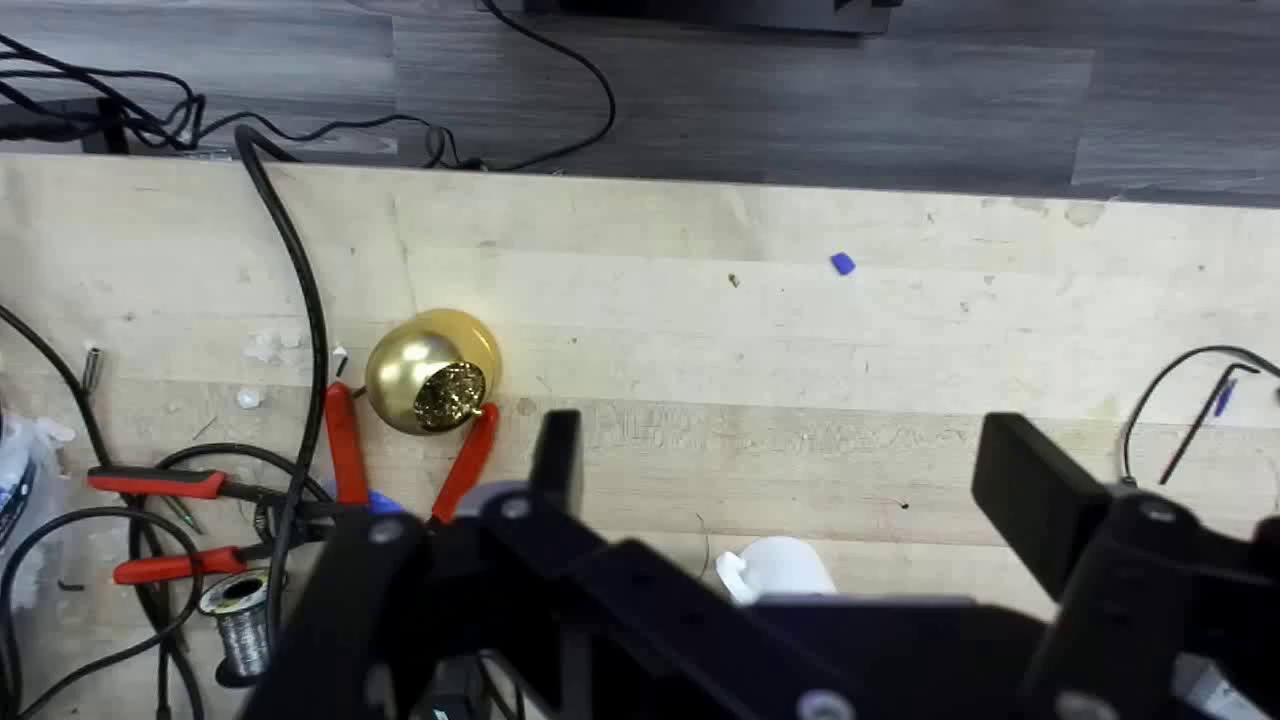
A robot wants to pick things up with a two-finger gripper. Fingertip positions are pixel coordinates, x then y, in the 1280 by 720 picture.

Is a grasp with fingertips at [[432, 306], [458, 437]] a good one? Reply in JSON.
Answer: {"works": true}

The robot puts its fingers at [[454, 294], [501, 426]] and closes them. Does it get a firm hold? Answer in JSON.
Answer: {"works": false, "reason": "slips"}

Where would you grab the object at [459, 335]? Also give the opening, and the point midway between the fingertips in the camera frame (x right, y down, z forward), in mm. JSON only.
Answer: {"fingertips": [[379, 318], [489, 428]], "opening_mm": 89, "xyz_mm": [-121, 8, 427]}

